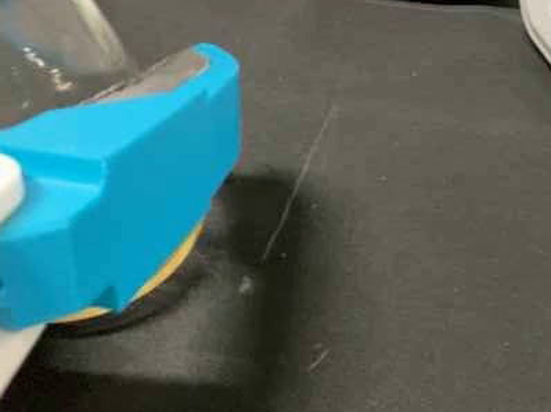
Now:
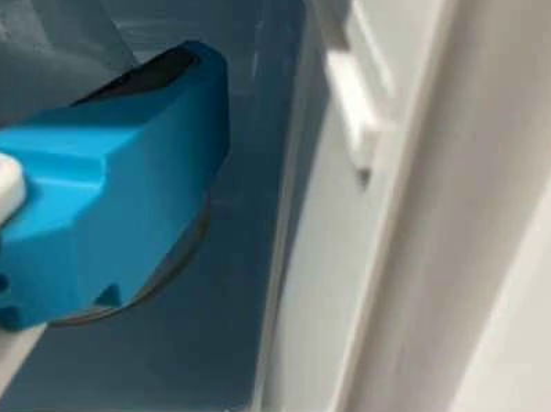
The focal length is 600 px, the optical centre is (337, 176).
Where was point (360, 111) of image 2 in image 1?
out of view
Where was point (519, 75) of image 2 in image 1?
out of view
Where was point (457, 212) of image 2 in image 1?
out of view
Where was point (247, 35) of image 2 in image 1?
out of view
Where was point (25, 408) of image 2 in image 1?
out of view
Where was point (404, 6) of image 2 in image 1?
out of view
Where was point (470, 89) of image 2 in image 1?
out of view
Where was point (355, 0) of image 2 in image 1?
out of view
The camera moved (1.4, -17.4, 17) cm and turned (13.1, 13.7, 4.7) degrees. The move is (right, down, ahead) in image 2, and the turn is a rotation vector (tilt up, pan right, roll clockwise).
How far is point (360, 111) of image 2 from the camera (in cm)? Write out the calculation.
Match in image 1: out of view, so can't triangulate
Depth by eye ≈ 8.5 cm
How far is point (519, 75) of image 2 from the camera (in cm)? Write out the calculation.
Match in image 1: out of view, so can't triangulate
Depth by eye ≈ 6.4 cm
